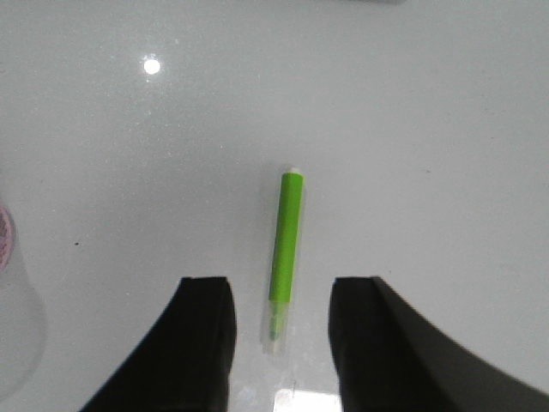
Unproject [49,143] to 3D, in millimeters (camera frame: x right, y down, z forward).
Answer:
(-169, -40, 323)

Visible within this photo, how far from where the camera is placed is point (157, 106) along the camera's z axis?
1.096 ft

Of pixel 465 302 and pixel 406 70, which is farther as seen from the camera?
pixel 406 70

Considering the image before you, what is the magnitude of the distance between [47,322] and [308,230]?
197mm

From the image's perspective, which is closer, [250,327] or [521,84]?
[250,327]

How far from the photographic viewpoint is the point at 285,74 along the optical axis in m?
0.345

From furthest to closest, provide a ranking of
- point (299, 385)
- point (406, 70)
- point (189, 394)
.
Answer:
point (406, 70) > point (299, 385) > point (189, 394)

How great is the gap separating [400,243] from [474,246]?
0.058 m

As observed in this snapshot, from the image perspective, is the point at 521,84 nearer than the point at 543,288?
No

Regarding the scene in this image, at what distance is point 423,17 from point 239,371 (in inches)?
12.61

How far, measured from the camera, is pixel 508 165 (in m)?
0.340

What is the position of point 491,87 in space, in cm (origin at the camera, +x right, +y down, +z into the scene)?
(18.1, -9.0, 35.2)

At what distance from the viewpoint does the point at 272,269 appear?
1.012 ft

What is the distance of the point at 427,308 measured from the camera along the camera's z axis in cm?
31.5

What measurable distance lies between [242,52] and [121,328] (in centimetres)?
23.1

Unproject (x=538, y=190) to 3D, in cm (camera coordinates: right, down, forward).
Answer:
(21.1, -0.5, 33.7)

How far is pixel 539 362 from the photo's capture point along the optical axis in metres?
0.312

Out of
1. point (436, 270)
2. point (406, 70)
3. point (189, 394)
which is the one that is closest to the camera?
point (189, 394)

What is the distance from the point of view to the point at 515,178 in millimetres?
338

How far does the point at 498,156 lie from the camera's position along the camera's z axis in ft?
1.118

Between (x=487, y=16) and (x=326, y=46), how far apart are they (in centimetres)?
14.4

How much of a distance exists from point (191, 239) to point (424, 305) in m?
0.180

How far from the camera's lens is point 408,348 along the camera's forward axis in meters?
0.080
